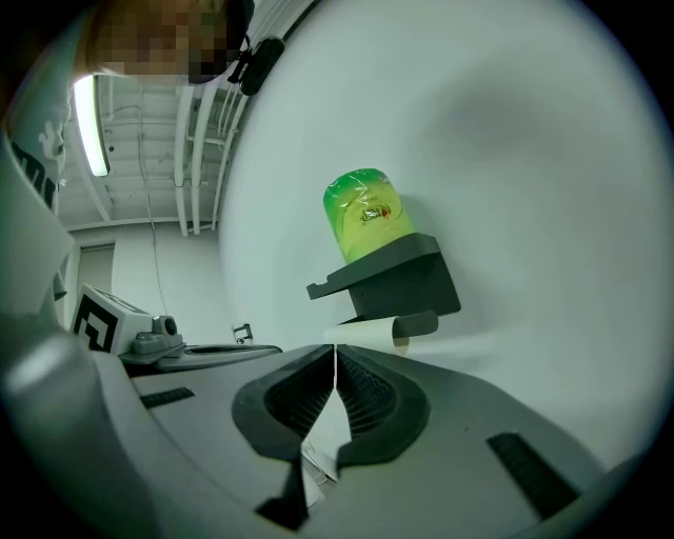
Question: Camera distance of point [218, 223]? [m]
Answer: It's 1.949 m away.

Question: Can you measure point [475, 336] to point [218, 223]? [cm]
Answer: It's about 268.5 cm.

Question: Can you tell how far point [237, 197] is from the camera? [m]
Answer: Approximately 0.921 m.

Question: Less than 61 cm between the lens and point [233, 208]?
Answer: no

